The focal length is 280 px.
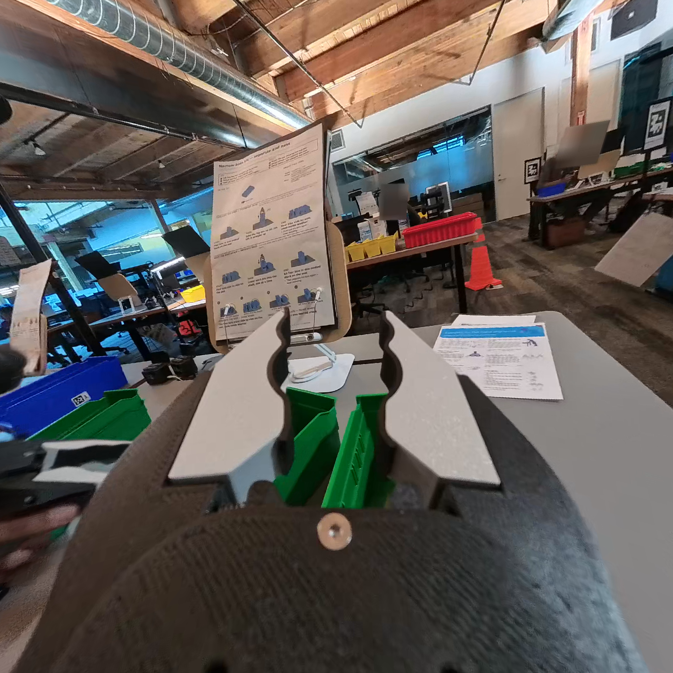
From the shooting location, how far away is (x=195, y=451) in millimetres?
67

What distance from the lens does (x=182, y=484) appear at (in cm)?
6.1

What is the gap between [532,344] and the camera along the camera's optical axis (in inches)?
22.33

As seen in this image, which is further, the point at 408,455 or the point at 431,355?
the point at 431,355

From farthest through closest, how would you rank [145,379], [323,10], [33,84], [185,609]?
1. [323,10]
2. [33,84]
3. [145,379]
4. [185,609]

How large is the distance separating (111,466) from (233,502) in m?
0.338

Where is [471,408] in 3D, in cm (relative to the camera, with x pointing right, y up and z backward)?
(3.8, -2.0, -7.9)

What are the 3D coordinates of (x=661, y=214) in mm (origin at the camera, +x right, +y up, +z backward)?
(2074, 777, -1801)

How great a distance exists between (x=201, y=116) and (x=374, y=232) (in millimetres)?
2949

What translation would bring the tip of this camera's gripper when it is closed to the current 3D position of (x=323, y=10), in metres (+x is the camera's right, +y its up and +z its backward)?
(-0.159, 3.819, -3.166)

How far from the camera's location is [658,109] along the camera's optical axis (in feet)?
6.366

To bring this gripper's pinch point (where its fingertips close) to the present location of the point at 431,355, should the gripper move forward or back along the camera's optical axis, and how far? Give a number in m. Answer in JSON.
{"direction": "back", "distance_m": 0.053}

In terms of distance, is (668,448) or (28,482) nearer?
(28,482)

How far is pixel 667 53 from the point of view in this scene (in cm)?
406.8

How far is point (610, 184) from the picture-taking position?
9.975 feet

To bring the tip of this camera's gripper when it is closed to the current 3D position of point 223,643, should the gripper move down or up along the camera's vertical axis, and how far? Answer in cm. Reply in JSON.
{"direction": "down", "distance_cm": 5.6}

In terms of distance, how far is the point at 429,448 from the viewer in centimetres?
6.8

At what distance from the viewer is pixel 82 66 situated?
7.220ft

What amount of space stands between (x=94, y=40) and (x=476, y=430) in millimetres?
3888

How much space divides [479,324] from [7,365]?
783 millimetres

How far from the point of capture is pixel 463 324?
72.9 cm

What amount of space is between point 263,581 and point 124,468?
4.2 centimetres

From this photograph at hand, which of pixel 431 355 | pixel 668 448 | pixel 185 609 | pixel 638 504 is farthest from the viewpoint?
pixel 668 448

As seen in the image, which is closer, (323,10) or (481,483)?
(481,483)

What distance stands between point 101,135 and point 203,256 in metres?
4.694

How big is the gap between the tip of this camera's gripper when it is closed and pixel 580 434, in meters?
0.399

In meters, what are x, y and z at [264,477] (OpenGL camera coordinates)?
(-0.018, -0.035, -0.070)
